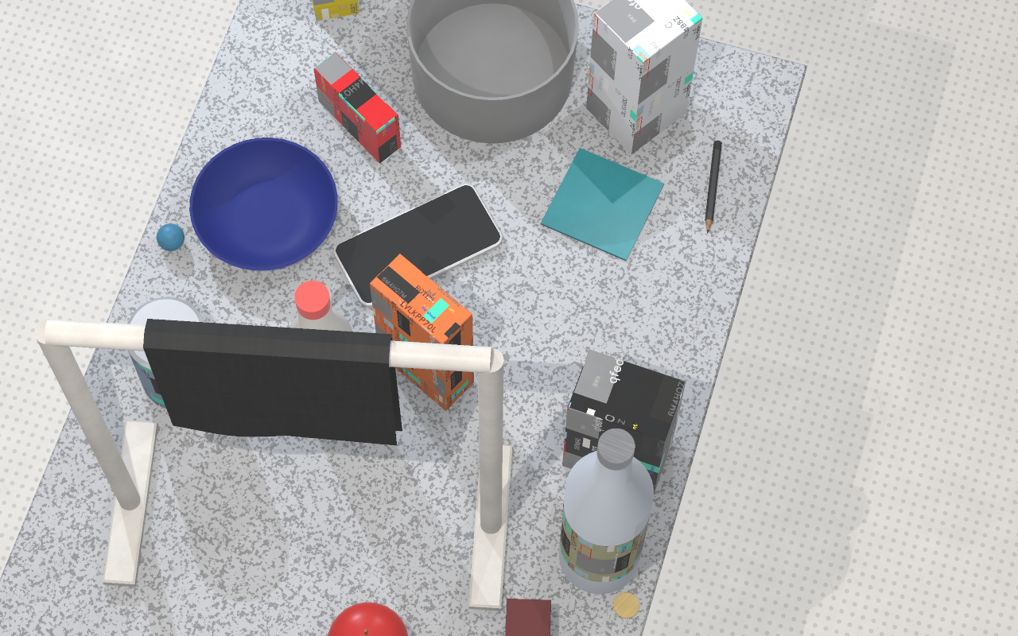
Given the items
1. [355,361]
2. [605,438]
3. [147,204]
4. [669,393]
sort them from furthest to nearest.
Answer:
[147,204], [669,393], [605,438], [355,361]

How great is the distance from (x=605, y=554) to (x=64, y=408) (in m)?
1.372

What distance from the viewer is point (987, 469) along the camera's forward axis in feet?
9.980

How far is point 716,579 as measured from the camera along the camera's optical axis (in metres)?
2.976

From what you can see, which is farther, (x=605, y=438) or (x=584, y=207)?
(x=584, y=207)

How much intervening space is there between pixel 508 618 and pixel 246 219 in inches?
19.40

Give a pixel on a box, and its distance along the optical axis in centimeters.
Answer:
(422, 320), 193.7 centimeters

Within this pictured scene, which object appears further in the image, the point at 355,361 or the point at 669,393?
the point at 669,393

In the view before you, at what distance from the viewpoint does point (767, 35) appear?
3.314 meters

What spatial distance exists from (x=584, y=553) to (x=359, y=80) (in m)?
0.545

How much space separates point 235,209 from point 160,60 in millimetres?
1189

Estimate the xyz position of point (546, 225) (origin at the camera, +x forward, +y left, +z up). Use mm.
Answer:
(2159, -38, 92)

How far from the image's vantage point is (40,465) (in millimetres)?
3034

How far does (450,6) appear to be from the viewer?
7.346 feet

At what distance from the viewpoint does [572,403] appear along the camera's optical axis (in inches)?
75.63

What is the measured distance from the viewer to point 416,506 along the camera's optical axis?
204.6 cm

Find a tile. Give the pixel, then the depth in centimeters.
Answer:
[602, 203], 216.9 centimeters

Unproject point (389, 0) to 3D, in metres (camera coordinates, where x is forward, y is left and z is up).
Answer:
(2.263, 0.125, 0.331)

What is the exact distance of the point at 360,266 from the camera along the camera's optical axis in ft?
7.002
